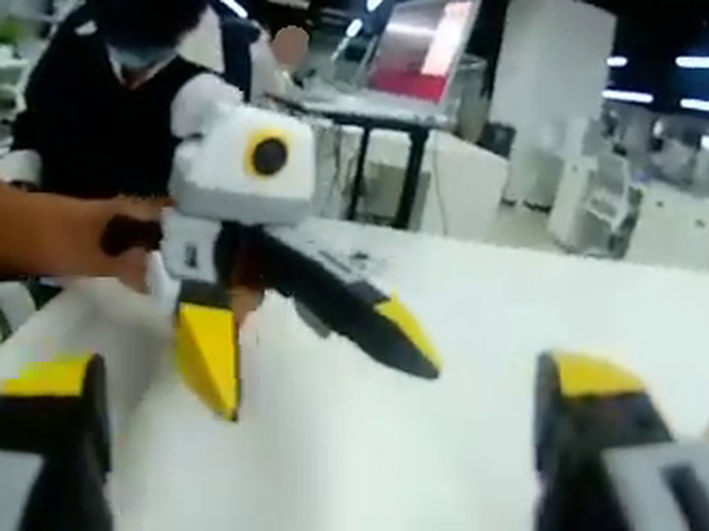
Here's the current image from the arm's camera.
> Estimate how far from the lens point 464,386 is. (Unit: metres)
0.38 m
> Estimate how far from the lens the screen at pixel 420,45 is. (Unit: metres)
0.82 m
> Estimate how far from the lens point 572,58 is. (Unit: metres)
4.22 m
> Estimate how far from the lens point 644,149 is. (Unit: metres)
4.56 m
